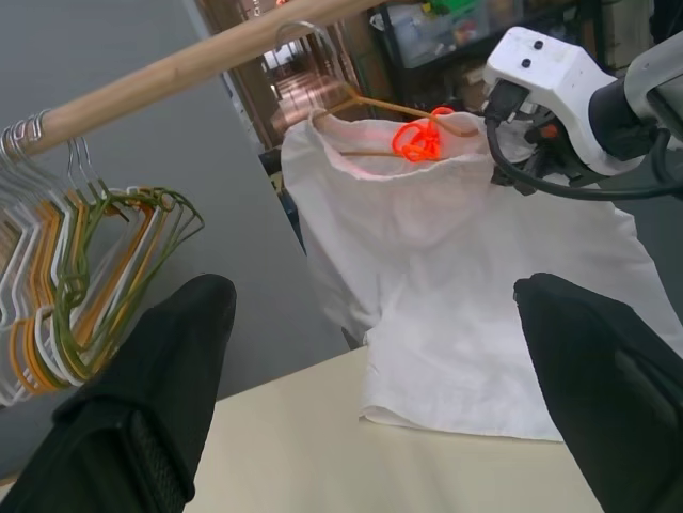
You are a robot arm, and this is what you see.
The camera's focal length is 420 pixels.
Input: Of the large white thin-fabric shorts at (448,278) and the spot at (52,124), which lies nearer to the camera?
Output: spot at (52,124)
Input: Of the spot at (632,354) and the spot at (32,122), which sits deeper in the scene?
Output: spot at (32,122)
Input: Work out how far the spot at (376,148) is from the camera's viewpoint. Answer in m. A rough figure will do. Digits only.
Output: 0.42
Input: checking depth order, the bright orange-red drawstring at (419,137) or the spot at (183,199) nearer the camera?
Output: bright orange-red drawstring at (419,137)
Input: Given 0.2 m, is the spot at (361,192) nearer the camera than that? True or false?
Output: false
